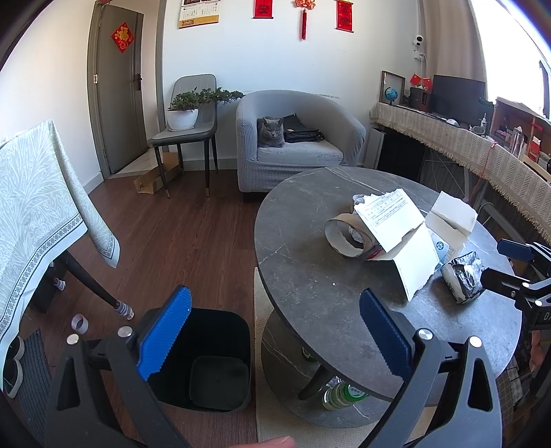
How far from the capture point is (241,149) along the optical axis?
3.368 feet

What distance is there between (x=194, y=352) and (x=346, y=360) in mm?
572

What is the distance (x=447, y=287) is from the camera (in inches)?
7.15

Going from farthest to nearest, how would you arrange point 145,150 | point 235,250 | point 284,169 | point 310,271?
point 145,150 → point 284,169 → point 235,250 → point 310,271

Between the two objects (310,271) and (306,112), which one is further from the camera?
(306,112)

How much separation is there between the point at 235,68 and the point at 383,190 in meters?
1.499

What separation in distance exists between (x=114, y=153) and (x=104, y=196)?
700 mm

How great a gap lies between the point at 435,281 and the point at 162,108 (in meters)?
1.922

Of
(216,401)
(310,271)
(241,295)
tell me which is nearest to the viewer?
(310,271)

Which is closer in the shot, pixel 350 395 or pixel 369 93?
pixel 350 395

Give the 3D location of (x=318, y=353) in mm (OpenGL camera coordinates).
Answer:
(34, -95, -138)

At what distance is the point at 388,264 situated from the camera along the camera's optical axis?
0.216m

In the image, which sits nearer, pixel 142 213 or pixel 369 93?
pixel 142 213

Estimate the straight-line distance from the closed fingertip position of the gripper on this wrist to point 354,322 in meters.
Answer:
0.089

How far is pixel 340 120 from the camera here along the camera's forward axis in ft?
3.589

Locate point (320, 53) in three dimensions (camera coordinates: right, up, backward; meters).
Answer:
(0.356, 1.325, -1.169)

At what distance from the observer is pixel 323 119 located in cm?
123.8

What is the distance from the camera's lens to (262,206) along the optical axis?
300mm

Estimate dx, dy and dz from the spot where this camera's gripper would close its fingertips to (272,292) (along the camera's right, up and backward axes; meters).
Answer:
(-0.001, -0.023, -0.055)

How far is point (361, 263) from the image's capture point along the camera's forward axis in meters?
0.216

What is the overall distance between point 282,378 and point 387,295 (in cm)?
39.6

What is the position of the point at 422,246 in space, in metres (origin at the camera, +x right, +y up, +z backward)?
(0.160, -0.020, -0.187)

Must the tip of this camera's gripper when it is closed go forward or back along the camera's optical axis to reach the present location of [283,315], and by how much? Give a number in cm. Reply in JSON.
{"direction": "forward", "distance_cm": 3.6}

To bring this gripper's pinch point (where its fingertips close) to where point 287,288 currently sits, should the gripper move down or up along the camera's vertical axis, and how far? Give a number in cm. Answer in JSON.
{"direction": "down", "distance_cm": 2.1}

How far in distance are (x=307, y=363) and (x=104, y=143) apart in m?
2.464

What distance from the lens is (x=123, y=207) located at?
1247 millimetres

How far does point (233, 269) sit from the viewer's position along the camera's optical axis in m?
0.877
